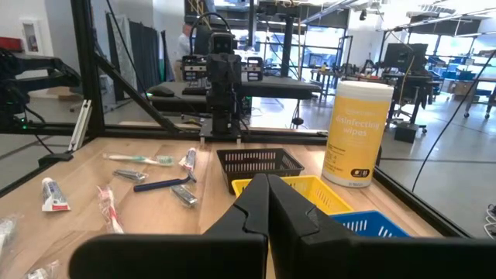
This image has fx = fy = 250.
Please state how far the black bin at [245, 163] has to travel left/right, up/down and forward/back, in directions relative to the camera, to get to the yellow bin at [307, 184]. Report lengths in millimetres.
Right 111 mm, down 31 mm and back 95 mm
Is the black bin at [245, 163] farther from or closer to the camera than the blue bin at [367, 223]? State which.
Farther
Considering only the image's vertical axis, to reach the black bin at [245, 163], which way does the blue bin at [367, 223] need to move?
Up
